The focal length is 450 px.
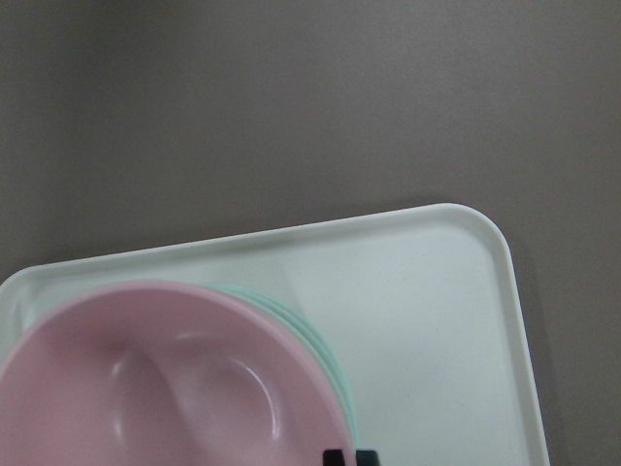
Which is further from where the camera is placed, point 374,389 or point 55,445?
point 374,389

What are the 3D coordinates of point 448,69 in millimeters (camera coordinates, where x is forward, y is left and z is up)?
(265, -81, 96)

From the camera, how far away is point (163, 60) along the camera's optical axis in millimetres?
276

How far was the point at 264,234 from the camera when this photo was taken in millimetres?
260

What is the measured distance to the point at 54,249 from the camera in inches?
10.65

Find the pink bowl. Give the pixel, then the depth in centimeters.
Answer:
[146,378], 22.4 centimeters

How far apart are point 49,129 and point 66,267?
0.285 feet

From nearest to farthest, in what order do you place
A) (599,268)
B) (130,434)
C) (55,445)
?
(55,445)
(130,434)
(599,268)

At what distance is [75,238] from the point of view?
27.0 centimetres

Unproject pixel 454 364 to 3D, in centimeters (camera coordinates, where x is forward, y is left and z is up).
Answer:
(24.8, -7.9, -7.3)

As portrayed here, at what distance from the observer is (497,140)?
0.259m

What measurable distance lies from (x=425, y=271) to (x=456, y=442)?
94 mm

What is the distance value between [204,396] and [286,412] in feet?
0.143

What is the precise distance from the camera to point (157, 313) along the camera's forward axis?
0.209 m

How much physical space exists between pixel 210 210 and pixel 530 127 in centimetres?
19.3

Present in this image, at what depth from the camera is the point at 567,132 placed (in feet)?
0.843

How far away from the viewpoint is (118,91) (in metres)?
0.276

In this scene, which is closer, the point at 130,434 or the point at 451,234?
the point at 130,434
